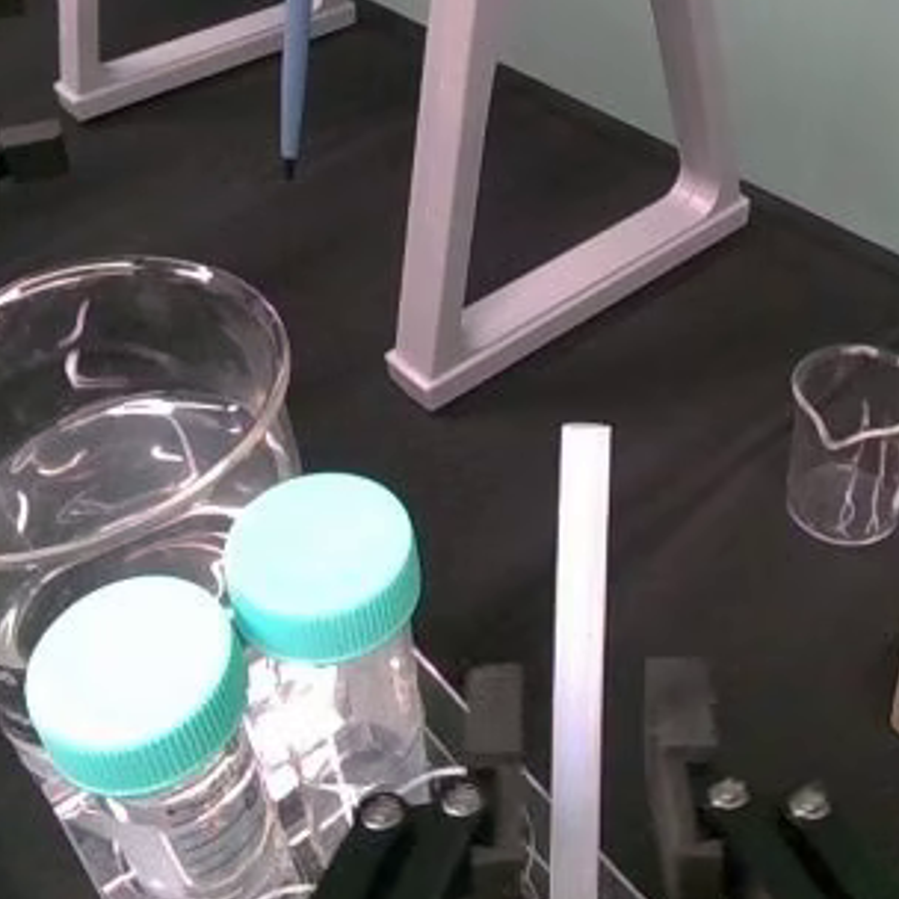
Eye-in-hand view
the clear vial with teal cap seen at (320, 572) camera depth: 20 centimeters.
